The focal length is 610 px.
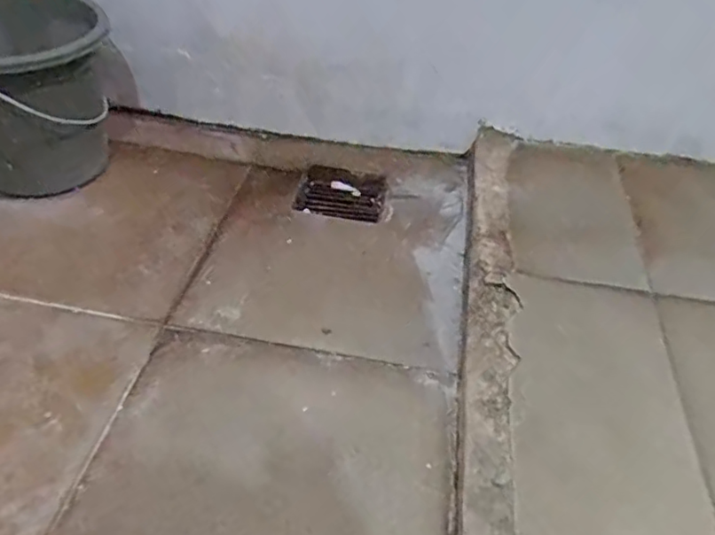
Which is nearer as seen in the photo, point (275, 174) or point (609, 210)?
point (609, 210)

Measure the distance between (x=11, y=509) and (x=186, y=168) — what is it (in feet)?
1.99

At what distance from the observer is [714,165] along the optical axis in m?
1.03

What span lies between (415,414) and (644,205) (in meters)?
0.52

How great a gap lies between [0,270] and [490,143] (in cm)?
80.3

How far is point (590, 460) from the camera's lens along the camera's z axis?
25.21 inches

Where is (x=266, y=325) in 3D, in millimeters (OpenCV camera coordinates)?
(-123, 79, 821)

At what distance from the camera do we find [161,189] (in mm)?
998

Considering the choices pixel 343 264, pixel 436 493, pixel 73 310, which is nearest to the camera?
pixel 436 493

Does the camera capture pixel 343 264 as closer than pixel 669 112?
Yes

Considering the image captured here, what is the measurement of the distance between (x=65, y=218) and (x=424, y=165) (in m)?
0.62

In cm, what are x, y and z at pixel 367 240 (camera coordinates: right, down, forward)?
(1.6, -4.3, 97.1)

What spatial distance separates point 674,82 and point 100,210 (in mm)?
984

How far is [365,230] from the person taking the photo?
993 mm

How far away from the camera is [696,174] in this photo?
994 mm

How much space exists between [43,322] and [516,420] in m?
0.60

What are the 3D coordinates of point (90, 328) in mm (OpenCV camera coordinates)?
(-347, 79, 788)

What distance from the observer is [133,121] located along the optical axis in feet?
3.49

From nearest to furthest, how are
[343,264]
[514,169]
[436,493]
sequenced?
[436,493] < [343,264] < [514,169]

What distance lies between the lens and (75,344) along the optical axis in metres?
0.77

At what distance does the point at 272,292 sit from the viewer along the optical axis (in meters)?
0.86

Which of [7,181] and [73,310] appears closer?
[73,310]

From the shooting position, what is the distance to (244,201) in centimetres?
100.9
